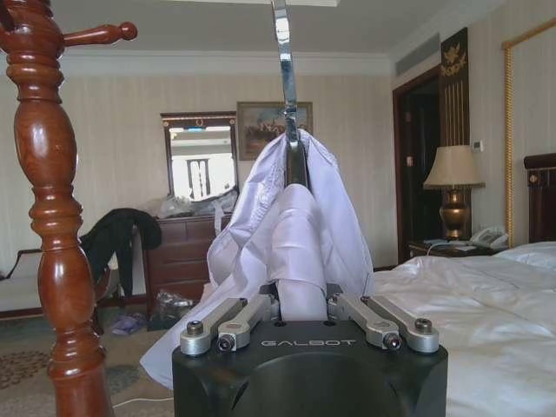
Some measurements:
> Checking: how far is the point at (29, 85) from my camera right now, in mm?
It's roughly 507mm from the lens.
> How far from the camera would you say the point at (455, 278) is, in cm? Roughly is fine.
Looks like 153cm.
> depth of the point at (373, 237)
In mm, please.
Its depth is about 3982mm.
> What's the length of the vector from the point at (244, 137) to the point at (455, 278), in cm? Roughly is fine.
Around 262cm.
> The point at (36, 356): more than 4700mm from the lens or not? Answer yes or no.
no
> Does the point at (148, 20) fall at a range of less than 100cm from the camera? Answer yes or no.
no
